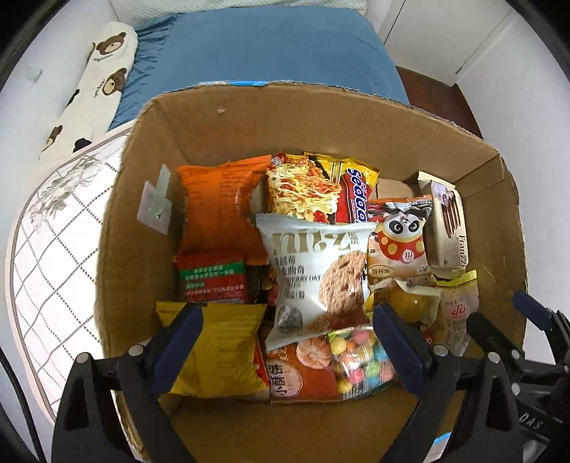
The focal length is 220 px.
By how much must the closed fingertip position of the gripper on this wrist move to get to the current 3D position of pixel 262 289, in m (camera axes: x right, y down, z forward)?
(-0.019, 0.003, 0.039)

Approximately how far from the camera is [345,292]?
0.13m

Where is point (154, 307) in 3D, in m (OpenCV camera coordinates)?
(-0.101, 0.050, 0.140)

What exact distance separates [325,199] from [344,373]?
152 mm

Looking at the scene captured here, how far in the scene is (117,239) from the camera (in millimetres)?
103

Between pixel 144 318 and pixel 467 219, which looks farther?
pixel 467 219

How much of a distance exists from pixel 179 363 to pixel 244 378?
81 millimetres

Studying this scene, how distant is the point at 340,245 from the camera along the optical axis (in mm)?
137

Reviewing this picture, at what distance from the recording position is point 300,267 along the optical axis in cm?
13.4

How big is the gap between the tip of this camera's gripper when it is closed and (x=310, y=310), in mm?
17

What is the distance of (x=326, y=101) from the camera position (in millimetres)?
126

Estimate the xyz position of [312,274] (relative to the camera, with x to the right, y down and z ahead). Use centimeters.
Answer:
(1.5, 2.1, 13.3)

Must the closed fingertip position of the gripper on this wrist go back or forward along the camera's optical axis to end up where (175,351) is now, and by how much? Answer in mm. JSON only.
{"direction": "back", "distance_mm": 56}

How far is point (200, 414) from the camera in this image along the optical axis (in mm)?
141

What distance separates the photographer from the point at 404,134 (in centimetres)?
14.9

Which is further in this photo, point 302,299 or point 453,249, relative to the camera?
point 453,249

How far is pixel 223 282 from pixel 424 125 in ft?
0.67

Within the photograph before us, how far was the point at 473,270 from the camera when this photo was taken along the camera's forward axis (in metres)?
0.18

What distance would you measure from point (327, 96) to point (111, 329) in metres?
0.20

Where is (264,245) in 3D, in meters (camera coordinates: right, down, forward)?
(-0.016, 0.003, 0.150)

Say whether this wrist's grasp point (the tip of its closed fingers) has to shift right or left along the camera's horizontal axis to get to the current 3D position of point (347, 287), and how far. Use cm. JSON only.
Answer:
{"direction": "right", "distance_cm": 3.8}

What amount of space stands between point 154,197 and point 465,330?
299mm

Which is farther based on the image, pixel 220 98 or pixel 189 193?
pixel 189 193

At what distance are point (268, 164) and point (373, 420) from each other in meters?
0.24

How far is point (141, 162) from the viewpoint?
0.12m

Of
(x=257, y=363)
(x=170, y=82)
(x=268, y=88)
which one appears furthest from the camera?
(x=170, y=82)

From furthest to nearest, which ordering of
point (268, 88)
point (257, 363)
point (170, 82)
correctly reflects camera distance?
point (170, 82)
point (257, 363)
point (268, 88)
